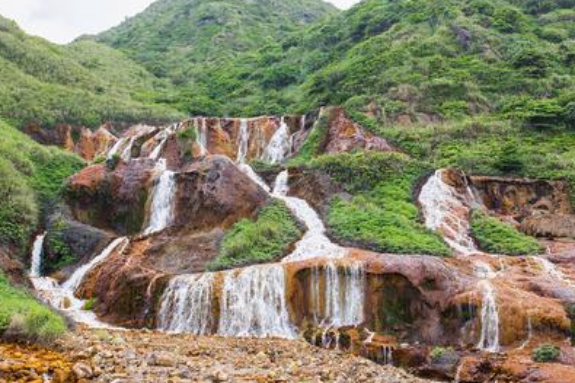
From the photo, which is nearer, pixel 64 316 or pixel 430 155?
pixel 64 316

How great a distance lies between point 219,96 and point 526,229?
3731 centimetres

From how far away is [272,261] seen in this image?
20511 millimetres

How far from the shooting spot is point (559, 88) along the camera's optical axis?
37.6m

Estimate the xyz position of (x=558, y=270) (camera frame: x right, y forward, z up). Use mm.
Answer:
(9673, 18938, -2816)

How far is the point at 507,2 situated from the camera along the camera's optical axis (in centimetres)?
5377

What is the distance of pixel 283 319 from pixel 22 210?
13.1 meters

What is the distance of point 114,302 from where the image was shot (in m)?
18.9

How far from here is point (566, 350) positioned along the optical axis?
14.5 meters

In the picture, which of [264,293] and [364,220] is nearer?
[264,293]

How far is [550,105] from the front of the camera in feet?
112

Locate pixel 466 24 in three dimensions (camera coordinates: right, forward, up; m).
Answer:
(16.03, 46.68, 15.08)

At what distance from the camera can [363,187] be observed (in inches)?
1103

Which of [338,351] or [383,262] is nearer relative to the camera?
[338,351]

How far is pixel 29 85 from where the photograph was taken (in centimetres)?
4404

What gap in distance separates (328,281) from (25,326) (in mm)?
9804

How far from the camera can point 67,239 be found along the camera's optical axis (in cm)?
2390

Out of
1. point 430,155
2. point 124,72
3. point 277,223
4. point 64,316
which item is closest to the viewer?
point 64,316

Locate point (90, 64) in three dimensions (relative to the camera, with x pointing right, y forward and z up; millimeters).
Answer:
(-23726, 59847, 15255)

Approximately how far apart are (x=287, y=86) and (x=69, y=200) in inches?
1203

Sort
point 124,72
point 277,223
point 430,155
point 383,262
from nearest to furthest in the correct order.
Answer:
point 383,262, point 277,223, point 430,155, point 124,72

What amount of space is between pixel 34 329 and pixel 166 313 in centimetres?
639

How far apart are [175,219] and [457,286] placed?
14111mm
